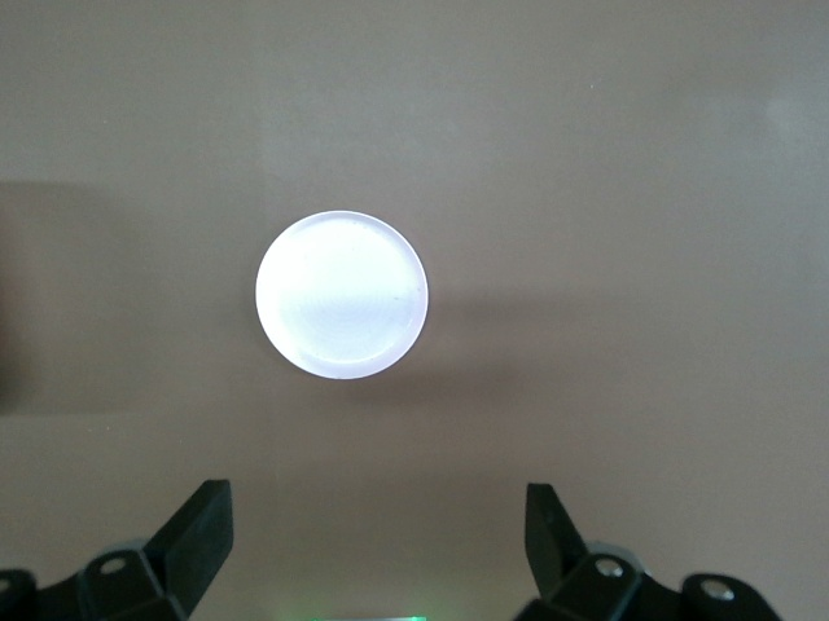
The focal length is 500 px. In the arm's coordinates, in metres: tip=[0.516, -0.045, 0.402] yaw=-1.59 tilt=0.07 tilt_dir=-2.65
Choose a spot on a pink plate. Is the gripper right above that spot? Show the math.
Pink plate: at (341, 296)
Where the gripper would land: (391, 302)
Offset right in the image ~ -0.055 m
Offset up in the image ~ 0.008 m
Image right, in the arm's axes = (cos(yaw), sin(yaw)) = (cos(-1.59), sin(-1.59)) = (-0.019, -1.000)
Image up, in the arm's axes = (-sin(yaw), cos(yaw)) = (1.000, -0.019)
Move = offset right * image right + offset up * image up = -0.055 * (-0.019, -1.000) + 0.008 * (1.000, -0.019) = (0.009, 0.055) m
Goal = tip + move = (0.516, -0.045) + (0.009, 0.055) = (0.525, 0.010) m
Distance to move = sqrt(0.009**2 + 0.055**2) = 0.056 m
Lined up (within 0.02 m)? 0.056 >= 0.02, so no
